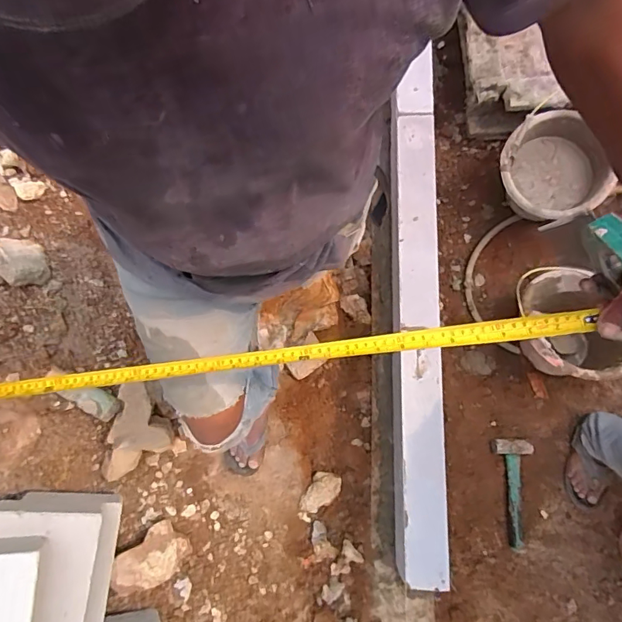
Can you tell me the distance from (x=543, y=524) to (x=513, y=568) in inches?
5.79

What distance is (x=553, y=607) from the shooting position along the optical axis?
124.4 cm

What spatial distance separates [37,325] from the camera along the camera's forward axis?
1079 mm

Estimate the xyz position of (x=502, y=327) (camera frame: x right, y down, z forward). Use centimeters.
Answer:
(19.6, 1.7, 47.1)

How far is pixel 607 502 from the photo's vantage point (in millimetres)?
1242

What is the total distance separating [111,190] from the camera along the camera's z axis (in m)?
0.318

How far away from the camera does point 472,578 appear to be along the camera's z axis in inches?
50.01

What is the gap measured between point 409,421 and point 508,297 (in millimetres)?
546

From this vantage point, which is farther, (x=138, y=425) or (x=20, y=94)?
(x=138, y=425)

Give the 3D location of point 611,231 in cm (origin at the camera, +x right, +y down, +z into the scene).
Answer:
(25.5, -6.7, 38.9)

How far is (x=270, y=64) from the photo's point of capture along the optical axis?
211mm

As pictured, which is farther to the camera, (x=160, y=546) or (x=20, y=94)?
(x=160, y=546)

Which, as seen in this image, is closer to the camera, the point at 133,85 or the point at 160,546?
the point at 133,85

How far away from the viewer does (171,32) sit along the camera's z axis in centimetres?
18.8

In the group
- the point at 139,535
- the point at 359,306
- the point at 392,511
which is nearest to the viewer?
the point at 139,535

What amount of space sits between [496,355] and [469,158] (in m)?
0.662

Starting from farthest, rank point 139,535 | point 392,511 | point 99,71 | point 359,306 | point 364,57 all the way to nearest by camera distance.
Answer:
point 359,306
point 392,511
point 139,535
point 364,57
point 99,71

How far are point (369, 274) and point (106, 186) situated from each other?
119.4 centimetres

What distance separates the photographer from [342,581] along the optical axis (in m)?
1.282

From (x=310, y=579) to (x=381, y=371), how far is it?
1.991 feet

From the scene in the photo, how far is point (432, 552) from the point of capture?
1081mm

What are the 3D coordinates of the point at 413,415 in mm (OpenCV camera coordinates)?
(259, 263, 1155)

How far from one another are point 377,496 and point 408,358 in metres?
0.435
